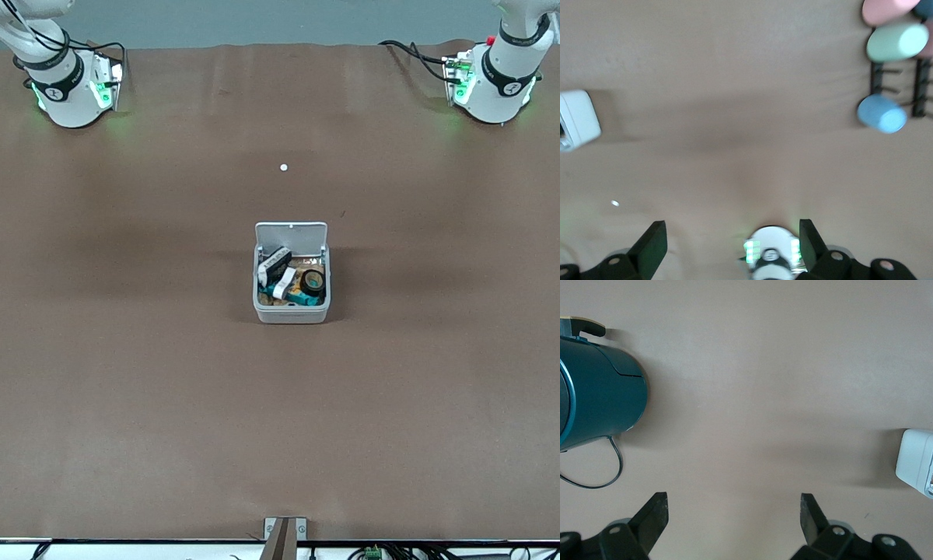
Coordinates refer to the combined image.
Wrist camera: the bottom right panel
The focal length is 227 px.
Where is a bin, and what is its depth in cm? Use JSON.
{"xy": [915, 463], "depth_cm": 54.7}
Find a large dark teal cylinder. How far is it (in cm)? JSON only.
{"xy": [598, 393], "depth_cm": 40.9}
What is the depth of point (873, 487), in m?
0.636
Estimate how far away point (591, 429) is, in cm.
41.3
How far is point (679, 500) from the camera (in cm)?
65.0
